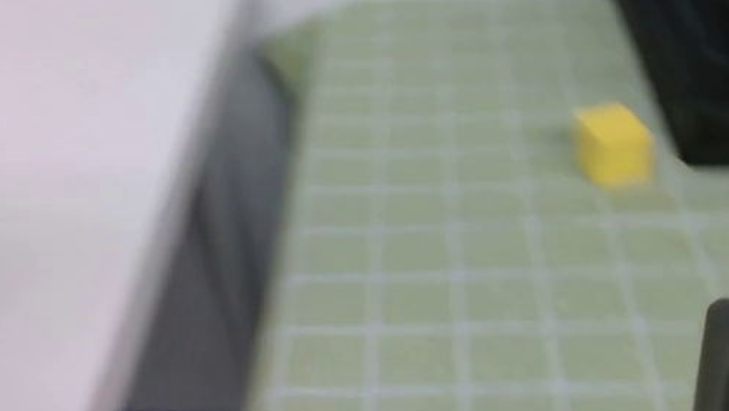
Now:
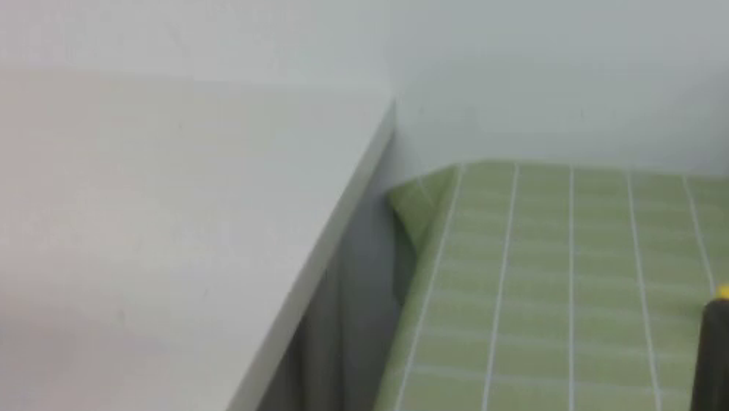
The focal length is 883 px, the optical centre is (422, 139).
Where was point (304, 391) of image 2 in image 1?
[205, 248]
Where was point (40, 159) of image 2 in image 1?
out of view
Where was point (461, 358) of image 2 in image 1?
[348, 216]
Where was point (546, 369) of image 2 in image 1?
[429, 214]
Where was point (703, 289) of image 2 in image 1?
[568, 113]
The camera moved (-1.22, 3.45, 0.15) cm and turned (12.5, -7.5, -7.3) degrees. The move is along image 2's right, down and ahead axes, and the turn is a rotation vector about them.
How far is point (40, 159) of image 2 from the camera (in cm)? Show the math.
Match in image 1: out of view, so can't triangulate
Depth ≈ 70.2 cm
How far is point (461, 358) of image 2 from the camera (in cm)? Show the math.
Match in image 1: (348, 216)
Lens distortion: small
Without the rotation = (348, 216) rotated by (-12.5, 7.5, 7.3) degrees = (441, 413)
Shift in y = 413 − 358 = 55 px
Pixels from centre = 413 − 139 = 274 px
Depth = (focal length × move down − pixels from centre × move ahead) / shift = (883 × 3.45 − 274 × 0.15) / 55 = (3046.35 − 41.1) / 55 = 3005.25 / 55 = 54.6 cm
